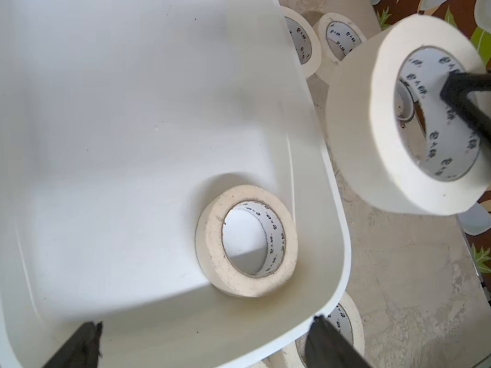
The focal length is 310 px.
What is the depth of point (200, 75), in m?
0.424
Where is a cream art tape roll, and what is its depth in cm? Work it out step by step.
Position in the image: (437, 181)
Edges: (396, 23), (419, 213)
Apparent size = √((419 - 396)² + (213 - 23)²) = 191 px
Real size ≈ 10.8 cm
Depth = focal length × real size / apparent size = 310 × 10.8 / 191 = 17.5 cm
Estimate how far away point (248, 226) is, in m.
0.384
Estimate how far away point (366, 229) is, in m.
0.460
